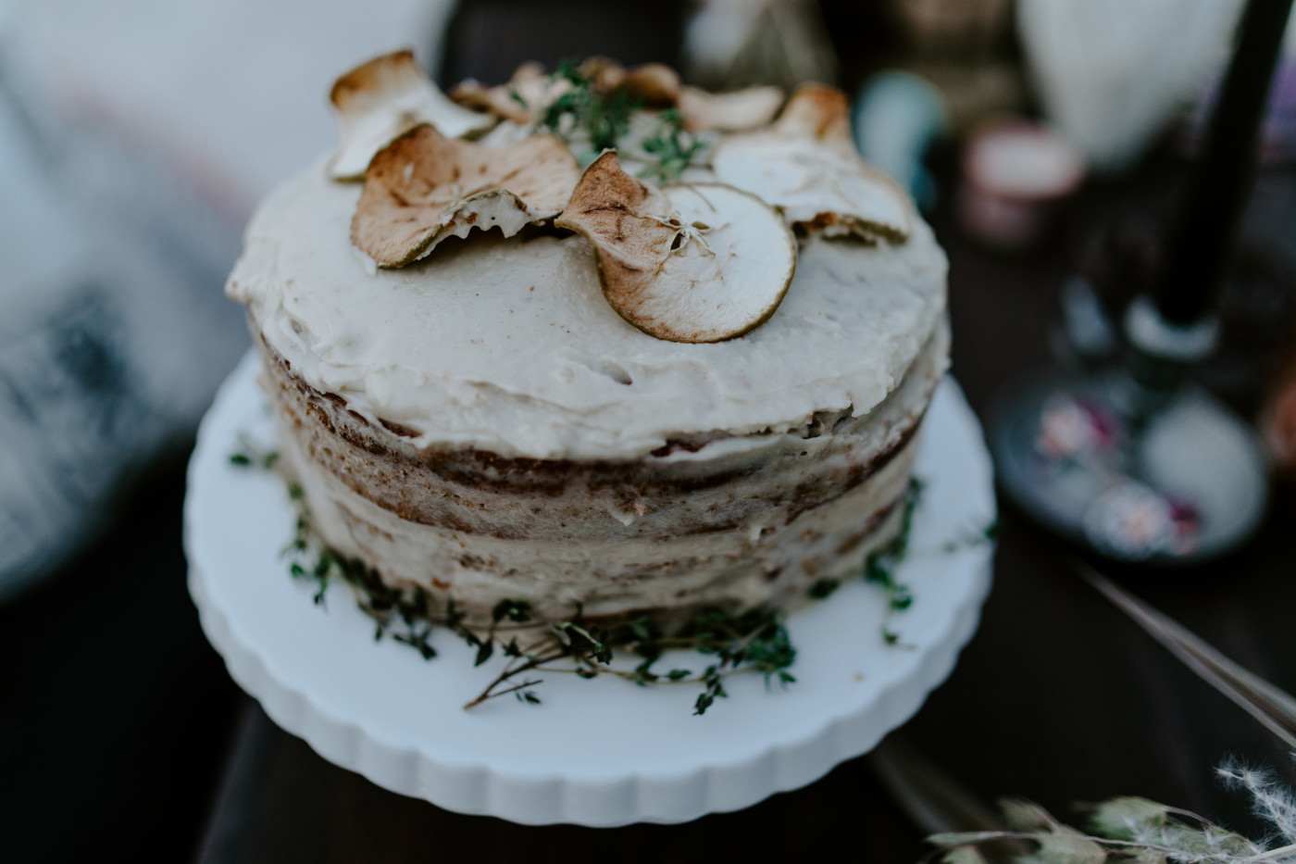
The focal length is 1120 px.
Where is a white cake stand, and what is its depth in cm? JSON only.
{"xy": [599, 714], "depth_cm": 35.1}
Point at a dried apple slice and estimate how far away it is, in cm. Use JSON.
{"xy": [682, 252], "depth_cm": 32.8}
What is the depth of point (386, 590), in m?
0.378
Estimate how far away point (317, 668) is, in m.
0.358
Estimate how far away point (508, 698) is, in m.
0.354
